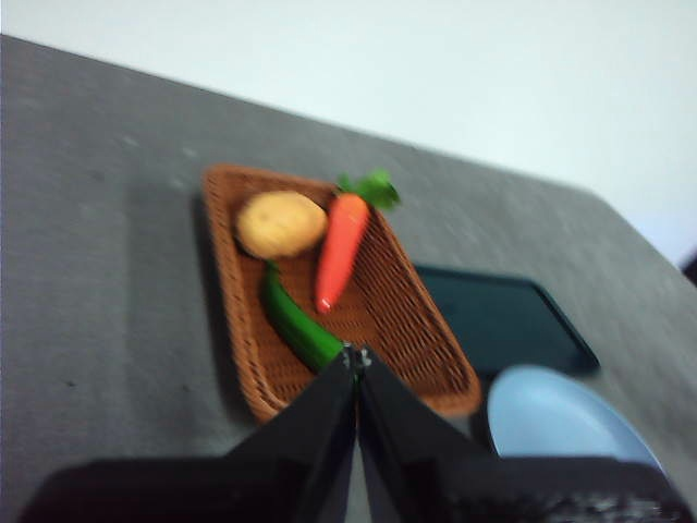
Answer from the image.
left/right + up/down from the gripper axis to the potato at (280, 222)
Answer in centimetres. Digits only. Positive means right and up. (-7.0, -5.4)
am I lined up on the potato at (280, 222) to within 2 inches no
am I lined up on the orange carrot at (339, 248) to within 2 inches no
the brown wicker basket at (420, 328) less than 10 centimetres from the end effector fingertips no
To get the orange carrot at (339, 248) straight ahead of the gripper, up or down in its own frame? down
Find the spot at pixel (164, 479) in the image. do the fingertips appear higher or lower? higher
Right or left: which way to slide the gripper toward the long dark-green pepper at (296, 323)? left
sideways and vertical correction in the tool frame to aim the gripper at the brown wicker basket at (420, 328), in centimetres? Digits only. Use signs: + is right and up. (5.8, -13.9)
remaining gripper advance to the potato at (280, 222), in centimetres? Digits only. 32.5
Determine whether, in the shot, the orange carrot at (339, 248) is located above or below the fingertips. above
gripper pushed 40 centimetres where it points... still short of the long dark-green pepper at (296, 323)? no
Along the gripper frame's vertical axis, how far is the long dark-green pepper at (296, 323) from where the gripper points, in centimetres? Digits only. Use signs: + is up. -11.6
